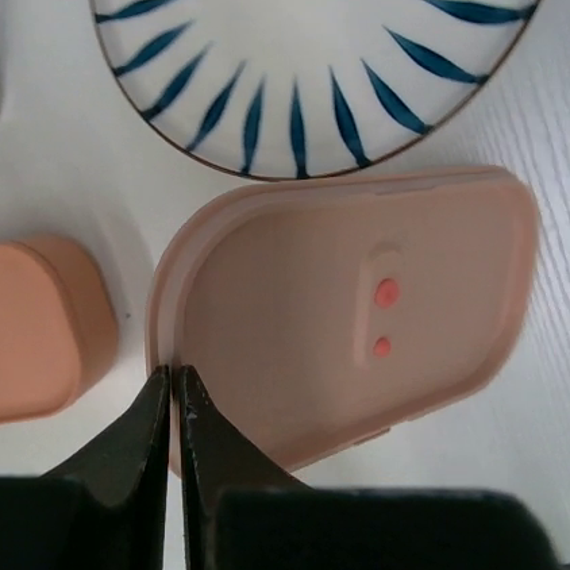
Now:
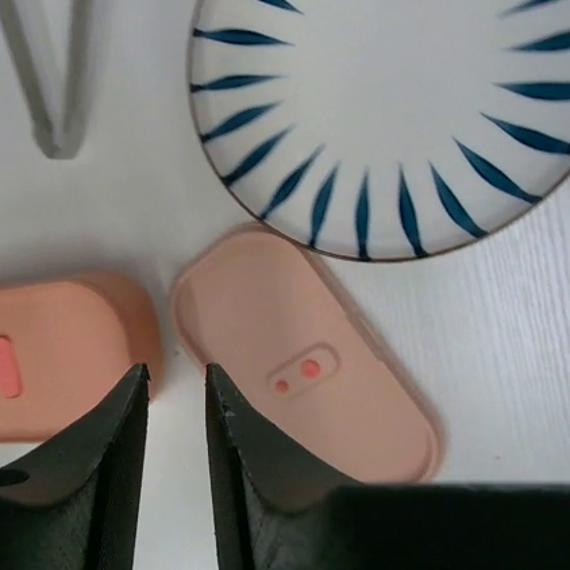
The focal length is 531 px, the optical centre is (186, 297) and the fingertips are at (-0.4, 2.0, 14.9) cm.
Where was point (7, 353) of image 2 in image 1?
out of view
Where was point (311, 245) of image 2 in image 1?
[244, 172]
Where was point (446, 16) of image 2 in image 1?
out of view
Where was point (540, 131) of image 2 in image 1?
[478, 2]
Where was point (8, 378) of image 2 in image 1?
out of view
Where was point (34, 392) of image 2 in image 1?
out of view
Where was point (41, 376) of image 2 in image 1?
out of view
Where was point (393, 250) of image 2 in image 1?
[334, 164]
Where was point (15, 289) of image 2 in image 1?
out of view
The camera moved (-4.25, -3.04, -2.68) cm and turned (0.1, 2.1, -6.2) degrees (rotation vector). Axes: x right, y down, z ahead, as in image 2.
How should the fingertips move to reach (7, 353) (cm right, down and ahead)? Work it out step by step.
In image 1: out of view, so can't triangulate
Estimated depth ≈ 33.7 cm
Right of the camera = (x - centre x) × depth / focal length = (7 - 186) × 33.7 / 531 = -11.4 cm
Down from the camera = (y - centre y) × depth / focal length = (353 - 297) × 33.7 / 531 = 3.6 cm
Offset = (right, down, depth) - fingertips = (-11.4, 3.6, 33.7) - (-0.4, 2.0, 14.9) = (-11.0, 1.6, 18.8) cm
Between the fingers? no
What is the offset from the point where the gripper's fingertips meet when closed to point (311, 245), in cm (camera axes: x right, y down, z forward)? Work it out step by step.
In image 1: (244, 172)
Lens distortion: small
Without the rotation = (244, 172) rotated by (-0.1, -2.1, 6.2) degrees = (237, 179)
Disparity in x = 237 - 311 = -74 px
Pixels from centre = 237 - 186 = 51 px
Depth = (focal length × move right - pixels from centre × move ahead) / disparity = (531 × (-4.25) - 51 × (-2.68)) / (-74) = (-2256.75 - (-136.68)) / (-74) = -2120.07 / (-74) = 28.6 cm
Right of the camera = (x - centre x) × depth / focal length = (311 - 186) × 28.6 / 531 = 6.7 cm
Down from the camera = (y - centre y) × depth / focal length = (245 - 297) × 28.6 / 531 = -2.8 cm
Offset = (right, down, depth) - fingertips = (6.7, -2.8, 28.6) - (-0.4, 2.0, 14.9) = (7.1, -4.8, 13.7) cm
Between the fingers? no
